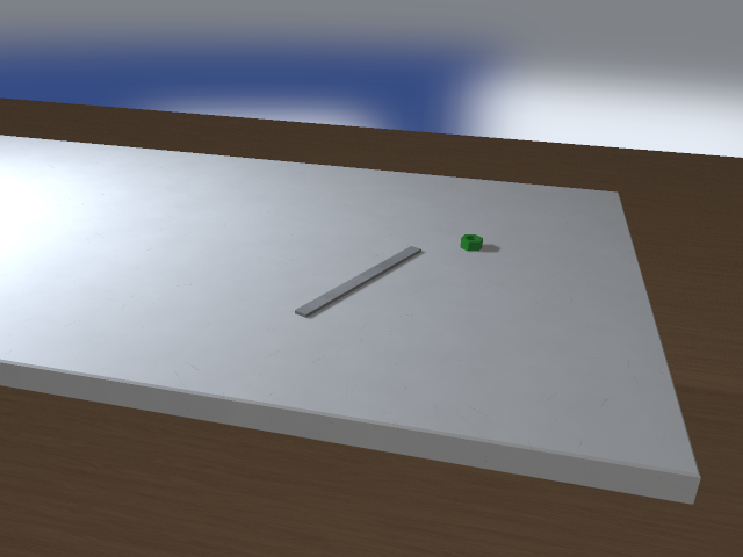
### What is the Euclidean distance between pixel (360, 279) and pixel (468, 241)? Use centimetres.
~17.2 cm

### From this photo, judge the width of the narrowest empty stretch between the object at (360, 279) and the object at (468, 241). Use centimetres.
~5.5 cm

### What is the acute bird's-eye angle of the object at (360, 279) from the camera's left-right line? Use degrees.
~55°

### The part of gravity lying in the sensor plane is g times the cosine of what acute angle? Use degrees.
~25°

